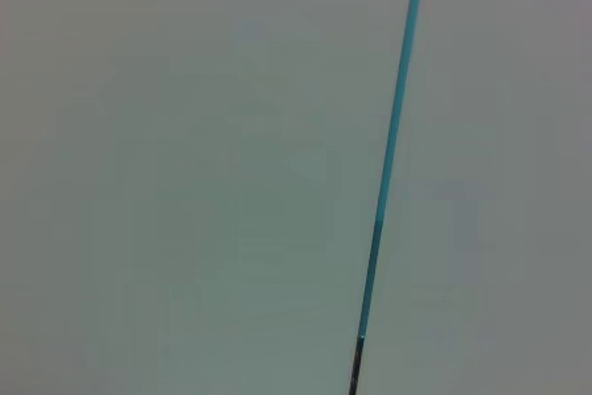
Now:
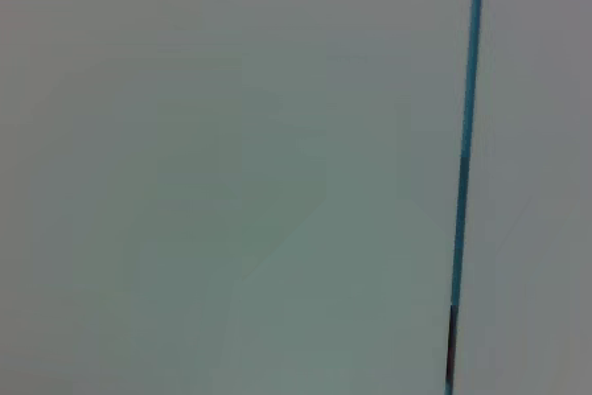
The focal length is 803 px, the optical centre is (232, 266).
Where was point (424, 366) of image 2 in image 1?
[329, 390]
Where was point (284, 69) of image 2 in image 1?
[235, 106]
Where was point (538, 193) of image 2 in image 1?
[441, 245]
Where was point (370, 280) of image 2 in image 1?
[289, 305]
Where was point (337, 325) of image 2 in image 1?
[256, 342]
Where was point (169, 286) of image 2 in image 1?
[111, 286]
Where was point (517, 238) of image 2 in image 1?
[420, 283]
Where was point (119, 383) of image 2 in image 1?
[53, 373]
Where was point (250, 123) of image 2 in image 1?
[200, 149]
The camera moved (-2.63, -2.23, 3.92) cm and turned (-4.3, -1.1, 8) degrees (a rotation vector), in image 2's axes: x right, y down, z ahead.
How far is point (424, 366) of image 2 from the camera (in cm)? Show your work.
Same point in image 1: (329, 390)
Lens distortion: small
With the camera's turn undone = (329, 390) rotated by (4.3, 1.1, -8) degrees = (356, 314)
Disparity in x = 356 − 424 = -68 px
Pixels from centre = 356 − 232 = 124 px
Depth = (focal length × move right − pixels from centre × move ahead) / disparity = (803 × (-2.63) − 124 × 3.92) / (-68) = (-2111.89 − 486.08) / (-68) = -2597.97 / (-68) = 38.2 cm
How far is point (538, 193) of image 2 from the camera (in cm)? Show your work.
Same point in image 1: (441, 245)
Lens distortion: small
With the camera's turn undone = (441, 245) rotated by (4.3, 1.1, -8) degrees = (450, 154)
Disparity in x = 450 − 538 = -88 px
Pixels from centre = 450 − 232 = 218 px
Depth = (focal length × move right − pixels from centre × move ahead) / disparity = (803 × (-2.63) − 218 × 3.92) / (-88) = (-2111.89 − 854.56) / (-88) = -2966.45 / (-88) = 33.7 cm
